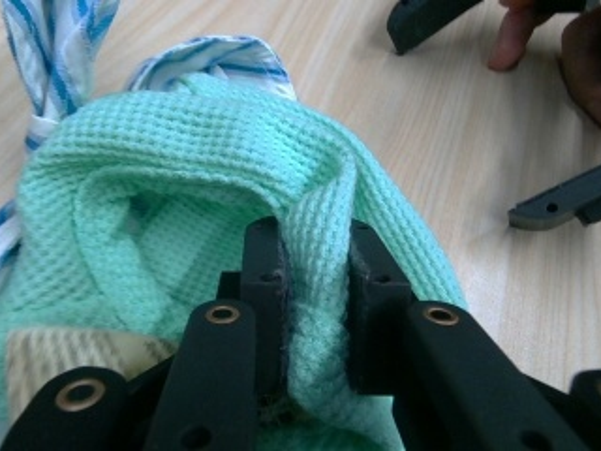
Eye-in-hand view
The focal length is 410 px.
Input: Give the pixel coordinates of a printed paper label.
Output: This photo doesn't show any printed paper label.
